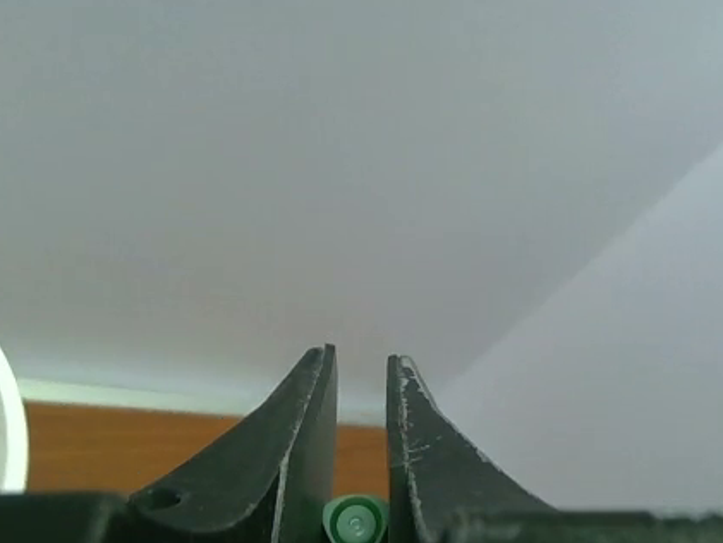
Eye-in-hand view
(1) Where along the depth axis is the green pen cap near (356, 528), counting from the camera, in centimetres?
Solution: 11.5 centimetres
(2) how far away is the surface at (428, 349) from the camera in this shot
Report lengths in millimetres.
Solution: 849 millimetres
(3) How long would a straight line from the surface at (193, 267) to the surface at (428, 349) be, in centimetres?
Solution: 36.6 centimetres
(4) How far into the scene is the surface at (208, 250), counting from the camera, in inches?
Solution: 22.6 inches
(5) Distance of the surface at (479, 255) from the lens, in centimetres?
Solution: 73.3 centimetres
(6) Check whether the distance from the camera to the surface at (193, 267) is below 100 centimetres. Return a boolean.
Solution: true
